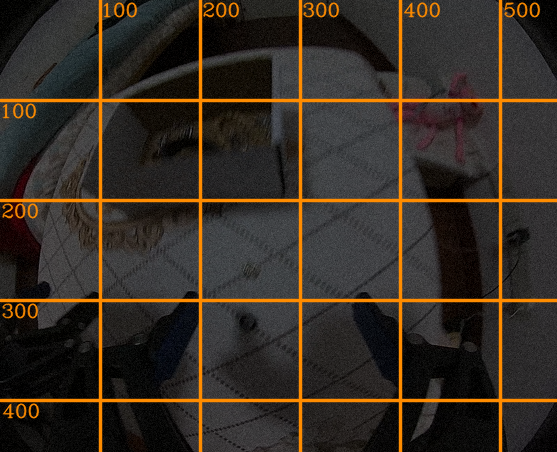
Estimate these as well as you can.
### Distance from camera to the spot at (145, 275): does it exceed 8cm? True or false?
true

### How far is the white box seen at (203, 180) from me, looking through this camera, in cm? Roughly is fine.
14

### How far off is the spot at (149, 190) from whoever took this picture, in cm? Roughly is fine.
15

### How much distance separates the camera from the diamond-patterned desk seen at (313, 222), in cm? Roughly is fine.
17

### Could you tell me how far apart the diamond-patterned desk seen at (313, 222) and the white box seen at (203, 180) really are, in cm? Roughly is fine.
9

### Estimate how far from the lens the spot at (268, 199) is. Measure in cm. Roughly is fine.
18

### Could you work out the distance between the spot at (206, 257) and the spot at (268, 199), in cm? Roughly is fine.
7

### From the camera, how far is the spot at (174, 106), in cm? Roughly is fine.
19

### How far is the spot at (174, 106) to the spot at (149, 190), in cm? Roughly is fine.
11

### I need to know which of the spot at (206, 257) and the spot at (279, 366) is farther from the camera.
spot at (206, 257)

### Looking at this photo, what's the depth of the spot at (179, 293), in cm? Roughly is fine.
16

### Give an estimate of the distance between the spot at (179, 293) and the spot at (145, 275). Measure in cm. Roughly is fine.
4

